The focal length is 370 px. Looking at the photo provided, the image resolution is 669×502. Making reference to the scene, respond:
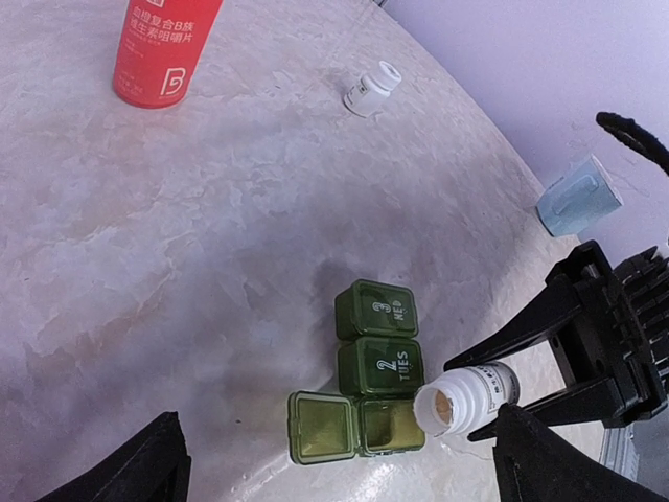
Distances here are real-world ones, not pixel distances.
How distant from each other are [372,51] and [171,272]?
39.4 cm

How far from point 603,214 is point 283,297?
0.431 metres

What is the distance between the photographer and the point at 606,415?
5.11 inches

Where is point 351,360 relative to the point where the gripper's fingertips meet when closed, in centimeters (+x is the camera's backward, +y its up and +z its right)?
(-7.4, 0.0, 0.6)

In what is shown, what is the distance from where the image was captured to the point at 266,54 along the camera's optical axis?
294mm

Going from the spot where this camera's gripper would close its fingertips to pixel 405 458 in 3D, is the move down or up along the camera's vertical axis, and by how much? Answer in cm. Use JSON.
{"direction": "down", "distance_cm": 6.3}

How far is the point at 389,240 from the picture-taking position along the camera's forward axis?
0.257m

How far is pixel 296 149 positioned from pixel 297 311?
0.120 meters

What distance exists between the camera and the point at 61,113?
0.532ft

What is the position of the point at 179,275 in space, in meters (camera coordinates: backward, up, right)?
(-0.164, -0.011, -0.074)

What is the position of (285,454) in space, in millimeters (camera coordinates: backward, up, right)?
(-149, -92, -23)

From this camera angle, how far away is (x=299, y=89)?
292 mm

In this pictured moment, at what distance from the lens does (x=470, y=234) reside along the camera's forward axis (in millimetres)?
324

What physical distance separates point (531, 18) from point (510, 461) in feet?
2.252

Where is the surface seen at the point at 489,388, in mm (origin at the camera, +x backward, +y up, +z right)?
(-154, -64, 72)

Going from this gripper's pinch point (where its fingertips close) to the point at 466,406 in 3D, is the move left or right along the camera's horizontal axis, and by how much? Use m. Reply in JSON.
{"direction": "right", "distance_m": 0.057}

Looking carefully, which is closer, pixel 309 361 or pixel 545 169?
pixel 309 361

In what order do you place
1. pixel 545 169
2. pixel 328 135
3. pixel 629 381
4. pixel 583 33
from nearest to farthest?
pixel 629 381 → pixel 328 135 → pixel 583 33 → pixel 545 169

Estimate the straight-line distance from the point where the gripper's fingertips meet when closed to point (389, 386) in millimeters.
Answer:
77

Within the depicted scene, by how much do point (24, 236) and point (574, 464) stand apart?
0.694ft

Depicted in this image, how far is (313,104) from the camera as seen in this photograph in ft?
0.955

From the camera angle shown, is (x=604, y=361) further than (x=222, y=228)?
No

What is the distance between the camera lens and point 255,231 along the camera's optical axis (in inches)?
7.88

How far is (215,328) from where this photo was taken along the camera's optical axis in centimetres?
16.2

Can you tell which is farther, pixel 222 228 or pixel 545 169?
pixel 545 169

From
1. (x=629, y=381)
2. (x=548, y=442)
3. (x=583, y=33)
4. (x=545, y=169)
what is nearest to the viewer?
(x=548, y=442)

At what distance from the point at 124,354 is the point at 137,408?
0.023 meters
